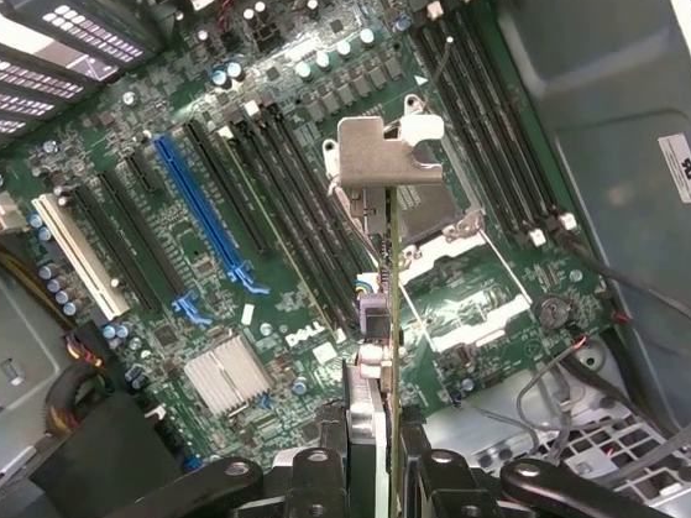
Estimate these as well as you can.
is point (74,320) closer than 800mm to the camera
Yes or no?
Yes.
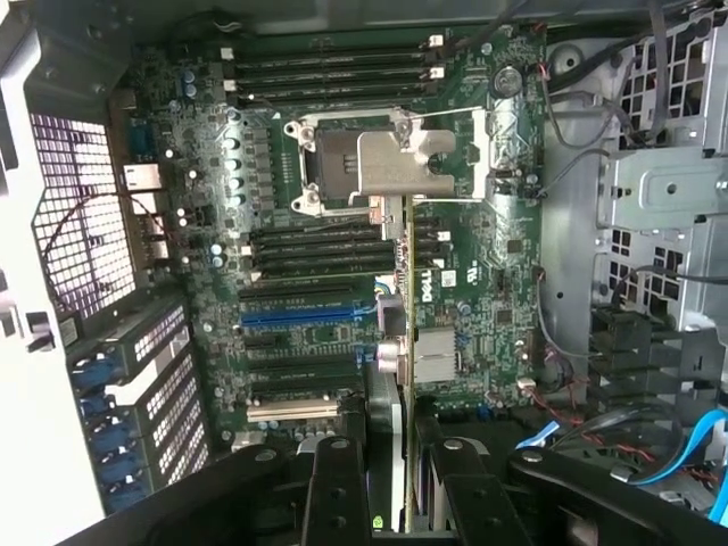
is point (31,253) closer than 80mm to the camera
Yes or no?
No.
